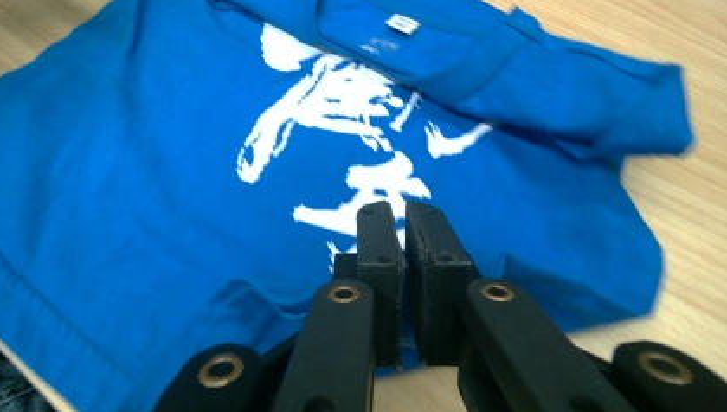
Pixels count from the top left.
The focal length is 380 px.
Query: From where this photo was taken, how far away is the shirt located at (153, 172)? Answer in a sentence.
Result: In this image, the depth of the shirt located at (153, 172) is roughly 0.174 metres.
Query: What is the distance between the camera and the spot at (111, 26)? Answer in a sentence.
Result: From where the picture was taken, the spot at (111, 26) is about 0.214 metres away.
Query: Does the spot at (26, 49) appear deeper in the image than the spot at (229, 315)?
Result: yep
Query: Judging from the image, how far is the shirt located at (153, 172) from the spot at (111, 26)? Answer in a sentence.
Result: distance from the shirt located at (153, 172) to the spot at (111, 26) is roughly 0.107 metres
Query: please estimate depth for the spot at (97, 141)
Answer in a sentence.
Result: The picture puts the spot at (97, 141) at a depth of 0.181 metres.
Query: Distance from camera to the spot at (37, 68) minus distance to the spot at (705, 262): what is it? Answer in a sentence.
Result: How much farther the spot at (37, 68) is than the spot at (705, 262) from the camera: 0.038 metres.
